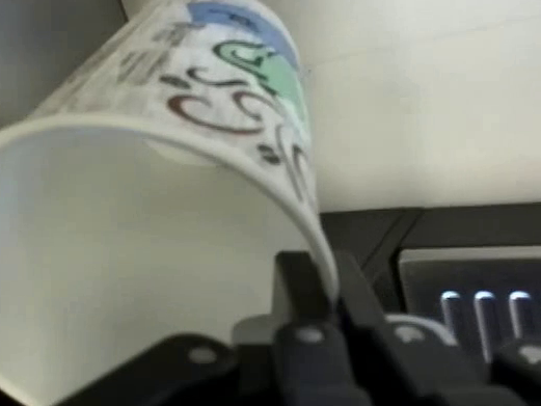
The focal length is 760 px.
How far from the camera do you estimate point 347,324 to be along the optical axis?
5.62 inches

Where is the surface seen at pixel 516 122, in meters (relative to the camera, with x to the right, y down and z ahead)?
(0.081, -0.027, 0.268)

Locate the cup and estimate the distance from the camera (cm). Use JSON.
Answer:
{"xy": [126, 207], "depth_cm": 20.5}

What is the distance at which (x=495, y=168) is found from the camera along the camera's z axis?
0.28m

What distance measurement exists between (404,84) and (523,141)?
44mm

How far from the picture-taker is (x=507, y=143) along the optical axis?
272mm

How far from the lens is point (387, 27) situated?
27.2 cm

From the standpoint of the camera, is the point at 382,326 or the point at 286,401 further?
the point at 382,326

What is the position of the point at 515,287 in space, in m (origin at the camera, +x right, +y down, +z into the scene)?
(0.075, 0.026, 0.247)

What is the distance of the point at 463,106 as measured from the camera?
27.3 centimetres

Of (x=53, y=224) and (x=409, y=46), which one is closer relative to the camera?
(x=53, y=224)

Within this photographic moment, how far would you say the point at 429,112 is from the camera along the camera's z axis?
27.8 cm

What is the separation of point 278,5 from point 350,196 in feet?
0.26

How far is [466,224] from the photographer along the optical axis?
26.8 cm

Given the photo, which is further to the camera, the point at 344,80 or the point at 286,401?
the point at 344,80

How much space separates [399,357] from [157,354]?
1.52 inches

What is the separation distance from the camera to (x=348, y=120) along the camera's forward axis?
29.3cm
